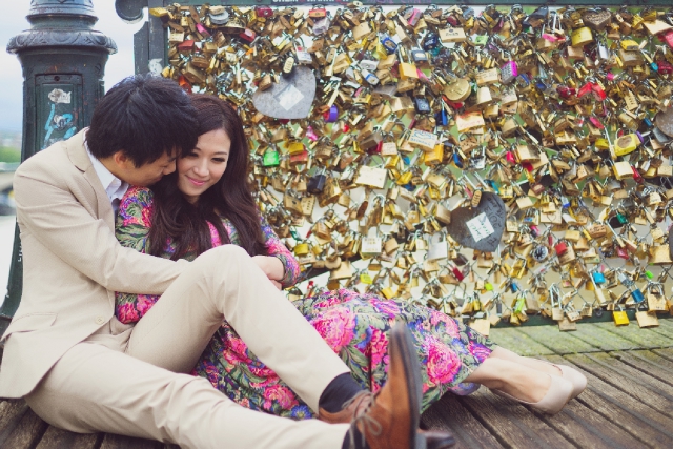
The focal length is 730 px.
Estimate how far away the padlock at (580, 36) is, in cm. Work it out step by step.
Endpoints: (571, 37), (592, 37)
Real span ≈ 9.5 cm
Span in pixels = 592 - 571 = 21 px
Depth = focal length * real span / span in pixels = 730 * 9.5 / 21 = 330.2 cm
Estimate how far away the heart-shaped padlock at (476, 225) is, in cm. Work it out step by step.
Endpoints: (484, 191), (484, 252)
Real span ≈ 27.6 cm
Span in pixels = 252 - 191 = 61 px
Depth = focal length * real span / span in pixels = 730 * 27.6 / 61 = 330.3 cm
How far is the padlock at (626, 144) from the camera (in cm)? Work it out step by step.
Endpoints: (613, 149), (639, 139)
Real span ≈ 12.8 cm
Span in pixels = sqrt((639 - 613)^2 + (149 - 139)^2) = 28 px
Depth = focal length * real span / span in pixels = 730 * 12.8 / 28 = 333.7 cm
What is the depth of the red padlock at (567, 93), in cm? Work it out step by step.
Endpoints: (556, 91), (575, 93)
Real span ≈ 8.7 cm
Span in pixels = sqrt((575 - 556)^2 + (93 - 91)^2) = 19 px
Depth = focal length * real span / span in pixels = 730 * 8.7 / 19 = 334.3 cm
